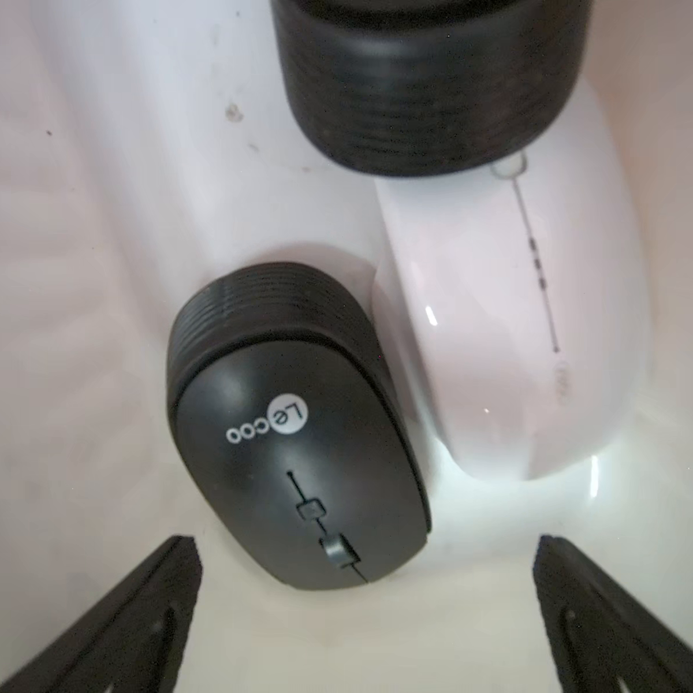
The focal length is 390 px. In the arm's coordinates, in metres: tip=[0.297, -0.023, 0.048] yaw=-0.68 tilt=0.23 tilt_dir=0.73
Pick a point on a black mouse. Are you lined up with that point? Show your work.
Black mouse: pixel (293, 457)
Where the gripper would land: (363, 525)
Gap right in the picture: about -0.017 m
Gap up in the picture: about 0.023 m
Picture right, in the arm's axes = (cos(yaw), sin(yaw)) = (cos(-0.68), sin(-0.68)) = (0.778, -0.629)
Picture up, in the arm's axes = (-sin(yaw), cos(yaw)) = (0.629, 0.778)
Move = gap right * picture right + gap up * picture up = -0.017 * (0.778, -0.629) + 0.023 * (0.629, 0.778) = (0.001, 0.029) m
Goal = tip + move = (0.297, -0.023) + (0.001, 0.029) = (0.298, 0.006) m
Length of the move = sqrt(0.001^2 + 0.029^2) = 0.029 m
Lined up (within 0.02 m)? 0.029 >= 0.02, so no
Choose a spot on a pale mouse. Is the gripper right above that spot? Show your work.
Pale mouse: pixel (515, 335)
Where the gripper would land: (363, 525)
Gap right in the picture: about 0.035 m
Gap up in the picture: about 0.051 m
Picture right, in the arm's axes = (cos(yaw), sin(yaw)) = (cos(-0.68), sin(-0.68)) = (0.778, -0.629)
Picture up, in the arm's axes = (-sin(yaw), cos(yaw)) = (0.629, 0.778)
Move = gap right * picture right + gap up * picture up = 0.035 * (0.778, -0.629) + 0.051 * (0.629, 0.778) = (0.059, 0.018) m
Goal = tip + move = (0.297, -0.023) + (0.059, 0.018) = (0.356, -0.005) m
Length of the move = sqrt(0.059^2 + 0.018^2) = 0.062 m
Lined up (within 0.02 m)? 0.062 >= 0.02, so no
